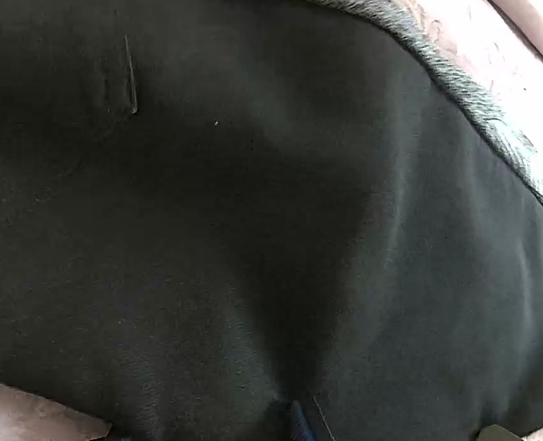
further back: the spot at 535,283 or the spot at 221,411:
the spot at 535,283
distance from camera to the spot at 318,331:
12.4 centimeters
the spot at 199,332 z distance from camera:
10.8 centimeters
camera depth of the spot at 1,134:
10.0 centimeters
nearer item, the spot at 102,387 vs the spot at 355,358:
the spot at 102,387
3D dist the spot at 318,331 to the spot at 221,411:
4.1 centimeters
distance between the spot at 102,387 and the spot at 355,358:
8.6 centimeters
